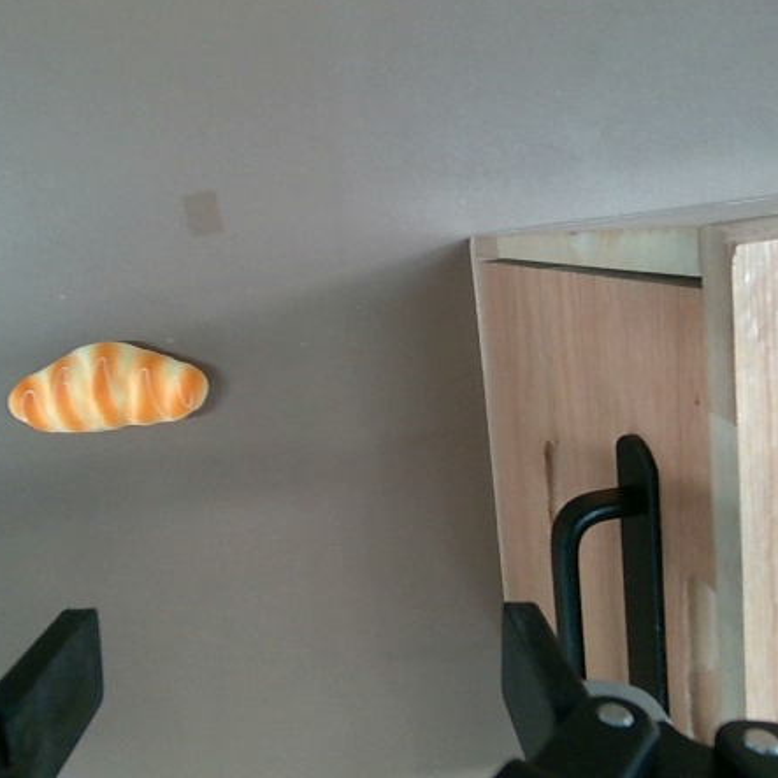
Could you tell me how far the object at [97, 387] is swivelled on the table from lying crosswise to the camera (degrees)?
1
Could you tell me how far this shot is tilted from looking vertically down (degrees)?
13
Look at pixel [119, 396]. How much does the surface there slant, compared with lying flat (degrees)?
13
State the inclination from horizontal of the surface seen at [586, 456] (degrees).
90
